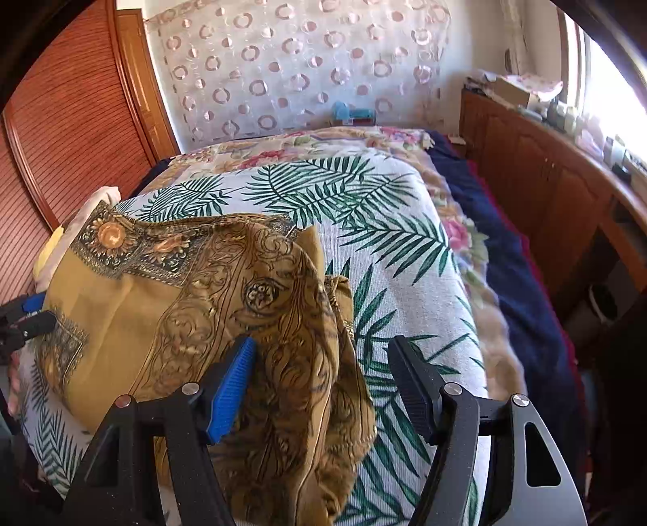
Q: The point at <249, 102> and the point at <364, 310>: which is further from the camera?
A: point at <249, 102>
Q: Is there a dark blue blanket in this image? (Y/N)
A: Y
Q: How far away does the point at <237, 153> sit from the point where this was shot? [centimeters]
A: 109
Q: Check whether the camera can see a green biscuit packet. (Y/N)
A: N
